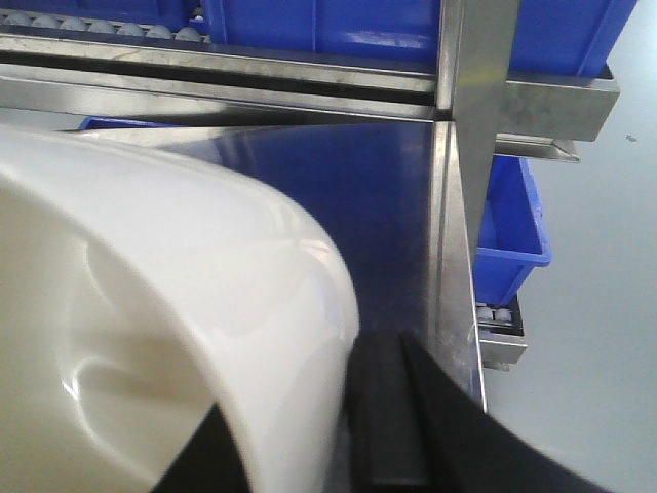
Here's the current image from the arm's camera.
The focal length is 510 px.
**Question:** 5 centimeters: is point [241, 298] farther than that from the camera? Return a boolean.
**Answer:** True

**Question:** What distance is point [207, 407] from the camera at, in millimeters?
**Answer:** 163

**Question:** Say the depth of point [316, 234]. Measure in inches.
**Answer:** 5.0

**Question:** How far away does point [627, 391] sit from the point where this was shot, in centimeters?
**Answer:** 104.5

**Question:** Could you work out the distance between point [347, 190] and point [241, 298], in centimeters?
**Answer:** 35.8

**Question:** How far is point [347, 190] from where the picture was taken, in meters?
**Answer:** 0.439

